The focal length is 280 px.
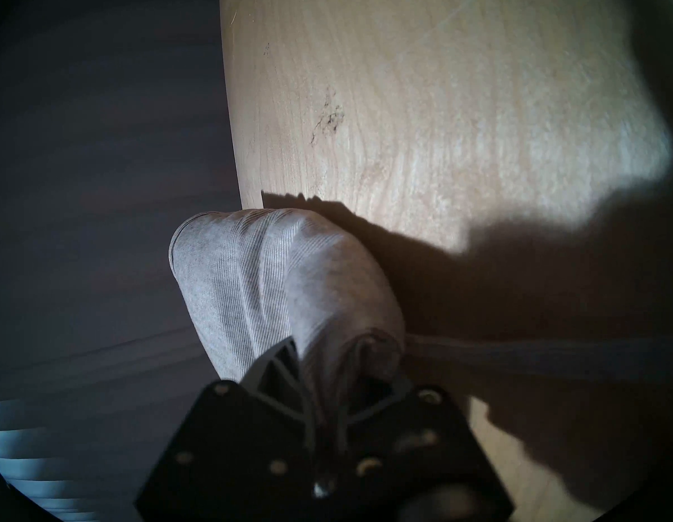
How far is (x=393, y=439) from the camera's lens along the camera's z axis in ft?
0.20

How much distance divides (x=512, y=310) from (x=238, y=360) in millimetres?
140

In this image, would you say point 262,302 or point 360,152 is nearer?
point 360,152

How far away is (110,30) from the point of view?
1.638 feet

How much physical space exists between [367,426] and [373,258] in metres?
0.07

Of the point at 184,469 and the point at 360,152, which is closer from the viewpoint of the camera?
the point at 184,469

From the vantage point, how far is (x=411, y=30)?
7.2 cm

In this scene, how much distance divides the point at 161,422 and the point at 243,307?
1359mm

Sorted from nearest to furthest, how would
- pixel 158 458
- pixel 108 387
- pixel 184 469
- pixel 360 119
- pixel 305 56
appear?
pixel 184 469
pixel 360 119
pixel 305 56
pixel 108 387
pixel 158 458

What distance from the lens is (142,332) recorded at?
0.89 meters

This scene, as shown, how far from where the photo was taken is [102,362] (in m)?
0.85

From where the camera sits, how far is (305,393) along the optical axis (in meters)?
0.08

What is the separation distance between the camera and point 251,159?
10.71 inches

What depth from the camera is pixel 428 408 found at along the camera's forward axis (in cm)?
7.1

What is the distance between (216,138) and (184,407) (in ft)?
3.63

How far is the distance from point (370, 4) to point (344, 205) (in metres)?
0.08

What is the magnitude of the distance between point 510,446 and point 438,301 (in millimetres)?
52

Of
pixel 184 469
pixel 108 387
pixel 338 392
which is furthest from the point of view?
pixel 108 387

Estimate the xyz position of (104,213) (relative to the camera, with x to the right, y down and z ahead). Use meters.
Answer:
(-0.682, -0.139, 0.700)

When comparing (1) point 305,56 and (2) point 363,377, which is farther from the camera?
(1) point 305,56

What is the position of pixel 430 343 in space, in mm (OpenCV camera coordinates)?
(35, 30, 100)

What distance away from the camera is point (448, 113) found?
0.07 meters

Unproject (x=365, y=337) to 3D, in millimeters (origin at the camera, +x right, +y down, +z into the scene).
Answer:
(9, 23, 82)
